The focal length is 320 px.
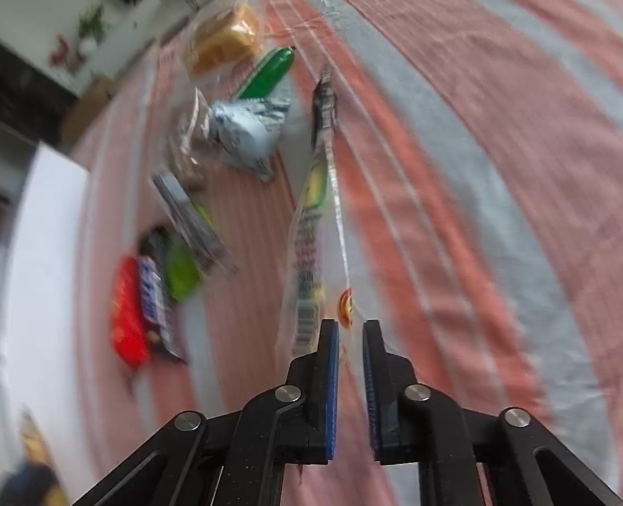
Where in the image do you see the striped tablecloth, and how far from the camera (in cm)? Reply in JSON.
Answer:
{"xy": [558, 161], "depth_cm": 11.6}

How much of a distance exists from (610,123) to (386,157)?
5.13 inches

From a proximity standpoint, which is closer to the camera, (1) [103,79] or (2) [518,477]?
(2) [518,477]

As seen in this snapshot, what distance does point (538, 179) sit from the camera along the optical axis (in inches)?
4.70

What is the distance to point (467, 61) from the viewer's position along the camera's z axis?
158mm

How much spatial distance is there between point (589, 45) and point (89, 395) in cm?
49.3

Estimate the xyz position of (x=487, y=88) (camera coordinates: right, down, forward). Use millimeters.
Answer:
(97, -93, 146)

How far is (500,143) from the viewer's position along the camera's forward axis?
134 mm

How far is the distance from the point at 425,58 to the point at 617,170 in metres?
0.138

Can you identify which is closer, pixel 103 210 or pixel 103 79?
pixel 103 210

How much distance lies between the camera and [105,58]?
202.6 cm

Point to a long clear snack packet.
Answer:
(314, 208)

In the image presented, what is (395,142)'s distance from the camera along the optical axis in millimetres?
163

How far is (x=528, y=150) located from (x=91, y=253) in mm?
404

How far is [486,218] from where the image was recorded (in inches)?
5.02

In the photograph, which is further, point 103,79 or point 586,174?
point 103,79

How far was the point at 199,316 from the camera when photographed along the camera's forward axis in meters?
0.193

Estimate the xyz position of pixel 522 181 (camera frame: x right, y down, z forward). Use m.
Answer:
(0.096, -0.033, 0.123)

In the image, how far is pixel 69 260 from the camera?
0.321 metres
